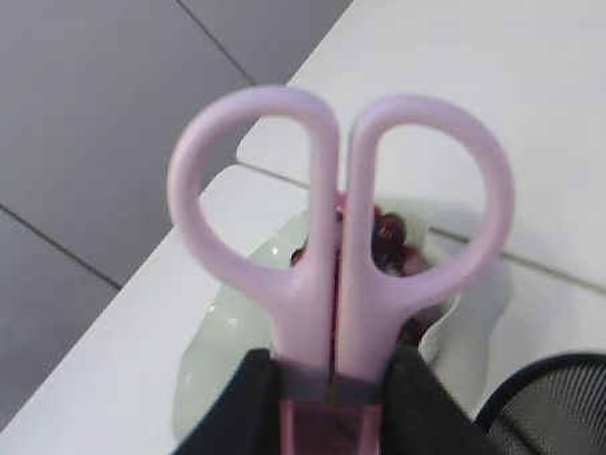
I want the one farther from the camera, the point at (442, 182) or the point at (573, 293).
point at (442, 182)
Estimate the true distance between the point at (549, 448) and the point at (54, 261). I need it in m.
0.937
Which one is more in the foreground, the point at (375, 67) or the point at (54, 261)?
point at (375, 67)
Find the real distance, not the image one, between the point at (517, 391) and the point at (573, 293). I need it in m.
0.144
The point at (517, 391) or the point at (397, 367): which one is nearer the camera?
point at (397, 367)
